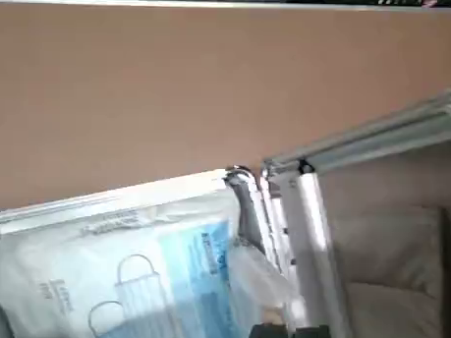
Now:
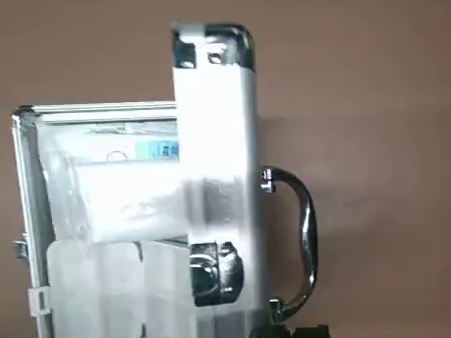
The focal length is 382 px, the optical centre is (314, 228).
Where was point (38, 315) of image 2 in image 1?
out of view
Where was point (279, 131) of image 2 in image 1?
hidden
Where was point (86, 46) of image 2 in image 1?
out of view
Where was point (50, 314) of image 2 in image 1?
out of view
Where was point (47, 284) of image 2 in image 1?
out of view
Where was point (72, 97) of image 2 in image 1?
out of view
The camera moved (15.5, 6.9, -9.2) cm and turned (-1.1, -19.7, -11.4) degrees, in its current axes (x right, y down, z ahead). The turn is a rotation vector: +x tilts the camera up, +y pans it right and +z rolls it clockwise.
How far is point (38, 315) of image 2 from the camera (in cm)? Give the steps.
Match in image 1: out of view, so can't triangulate
Depth by eye ≈ 33.8 cm
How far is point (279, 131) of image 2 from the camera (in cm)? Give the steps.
Match in image 1: hidden, so can't triangulate
Depth by eye ≈ 46.4 cm
